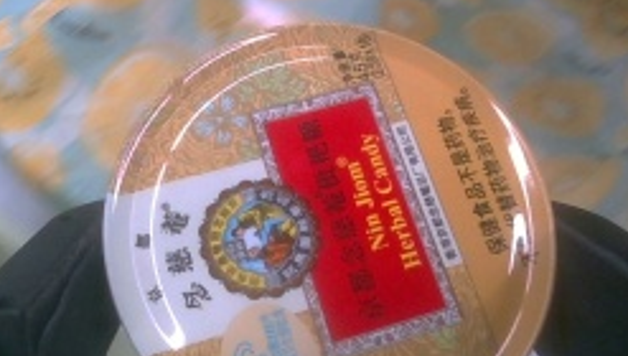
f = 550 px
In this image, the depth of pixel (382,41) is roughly 8.1 cm.
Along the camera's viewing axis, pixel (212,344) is 6.6 cm out.
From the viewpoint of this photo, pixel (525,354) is 7.1 cm away.
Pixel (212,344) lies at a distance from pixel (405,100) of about 4.2 cm.
